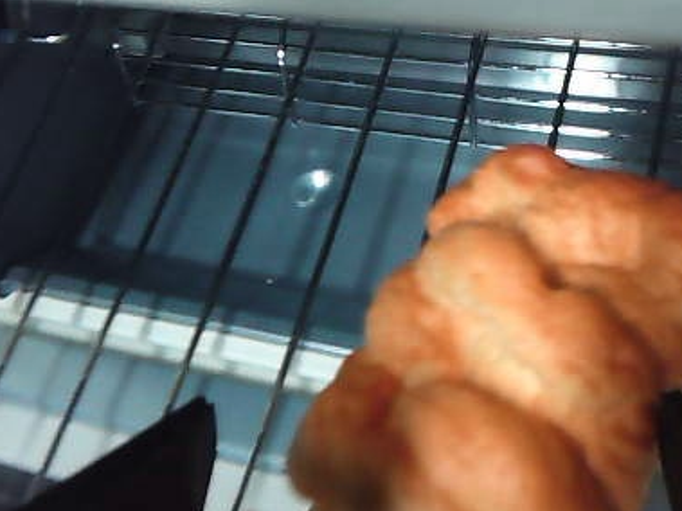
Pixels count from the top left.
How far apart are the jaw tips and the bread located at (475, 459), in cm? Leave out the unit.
1.2
